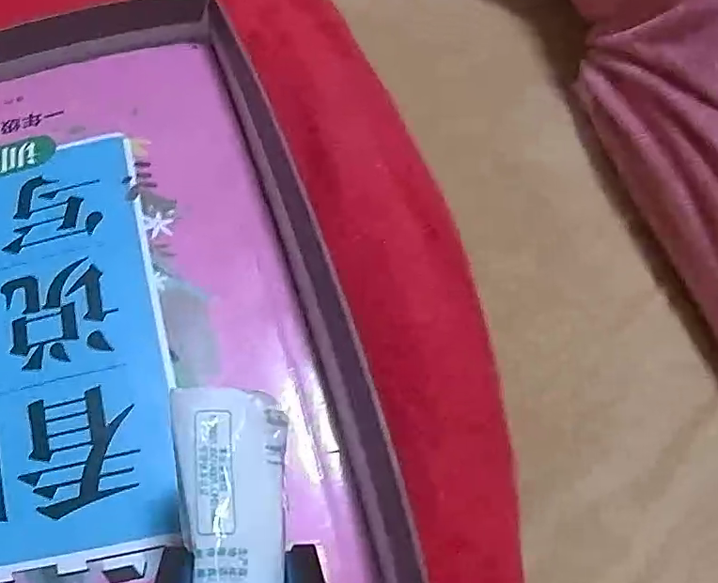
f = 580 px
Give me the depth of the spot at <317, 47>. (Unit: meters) Maybe 0.276 m.
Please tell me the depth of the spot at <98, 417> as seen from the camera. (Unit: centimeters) Approximately 16.4 cm.
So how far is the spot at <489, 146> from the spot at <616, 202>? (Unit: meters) I'd say 0.072 m.
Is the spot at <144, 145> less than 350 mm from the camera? Yes
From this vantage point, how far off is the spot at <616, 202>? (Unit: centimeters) 27.8 cm or so.
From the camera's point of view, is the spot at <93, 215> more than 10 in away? No
